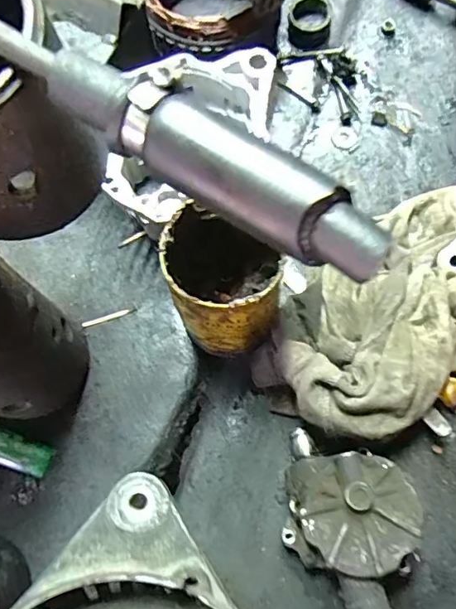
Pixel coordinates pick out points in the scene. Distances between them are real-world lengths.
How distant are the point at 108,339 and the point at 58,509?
131mm

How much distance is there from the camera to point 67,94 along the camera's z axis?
0.613ft

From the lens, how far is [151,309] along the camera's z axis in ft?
1.364

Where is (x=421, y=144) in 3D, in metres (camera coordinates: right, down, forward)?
(0.175, -0.136, 0.452)

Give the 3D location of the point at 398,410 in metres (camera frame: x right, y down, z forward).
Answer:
(0.121, 0.077, 0.332)

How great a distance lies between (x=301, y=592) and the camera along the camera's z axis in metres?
0.341

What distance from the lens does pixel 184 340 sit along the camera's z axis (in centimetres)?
40.2

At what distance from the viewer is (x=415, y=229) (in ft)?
1.368

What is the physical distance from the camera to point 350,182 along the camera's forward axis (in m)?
0.444

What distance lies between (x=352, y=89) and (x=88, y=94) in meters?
0.354

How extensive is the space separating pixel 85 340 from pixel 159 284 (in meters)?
0.072

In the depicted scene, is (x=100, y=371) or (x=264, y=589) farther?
(x=100, y=371)

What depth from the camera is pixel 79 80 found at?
0.607ft

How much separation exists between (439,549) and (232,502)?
0.159 meters

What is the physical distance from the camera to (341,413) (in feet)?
1.096

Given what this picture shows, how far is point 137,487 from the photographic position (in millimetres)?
216

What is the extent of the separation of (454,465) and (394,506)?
8.6 cm

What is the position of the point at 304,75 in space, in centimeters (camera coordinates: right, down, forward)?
(7.4, -20.1, 48.8)

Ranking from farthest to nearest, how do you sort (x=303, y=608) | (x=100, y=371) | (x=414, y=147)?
(x=414, y=147) → (x=100, y=371) → (x=303, y=608)

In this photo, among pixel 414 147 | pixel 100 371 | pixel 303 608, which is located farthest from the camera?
pixel 414 147

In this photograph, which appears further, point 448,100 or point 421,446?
point 448,100

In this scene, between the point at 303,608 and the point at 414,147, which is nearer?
the point at 303,608

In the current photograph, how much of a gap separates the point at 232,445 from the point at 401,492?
0.131 m
